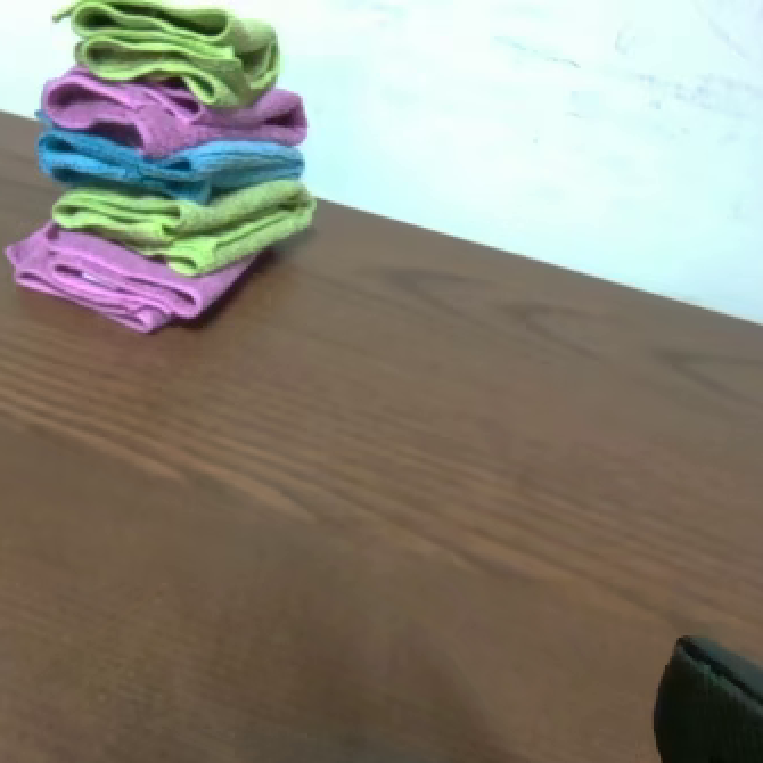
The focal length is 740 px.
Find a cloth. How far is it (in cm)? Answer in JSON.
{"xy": [149, 42], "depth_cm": 39.5}
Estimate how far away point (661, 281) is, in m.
0.603
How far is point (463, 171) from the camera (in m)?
0.591
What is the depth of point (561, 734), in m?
0.271
